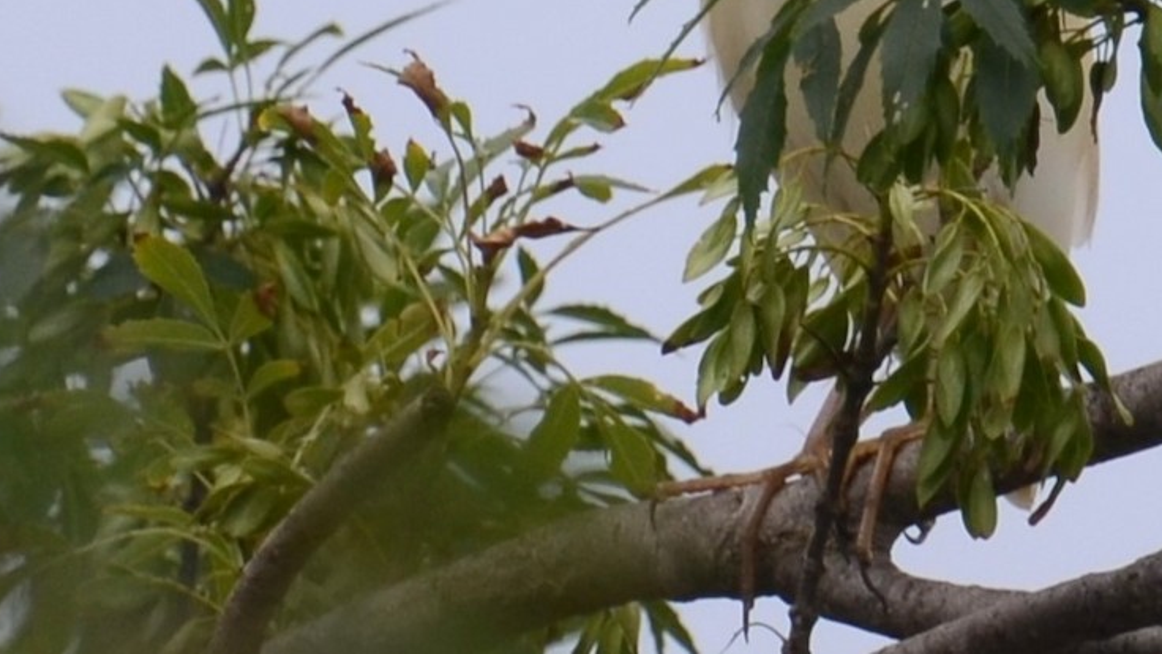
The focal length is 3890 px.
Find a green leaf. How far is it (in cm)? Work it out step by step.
Pixel: (761, 127)
Opposite edges: (749, 225), (777, 35)
Apparent size = √((777 − 749)² + (225 − 35)²) = 192 px
Actual size ≈ 7.9 cm
Depth = focal length × actual size / apparent size = 3890 × 7.9 / 192 = 160.1 cm
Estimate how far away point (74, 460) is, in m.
1.17
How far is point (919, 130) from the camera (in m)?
1.60
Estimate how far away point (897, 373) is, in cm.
173.1
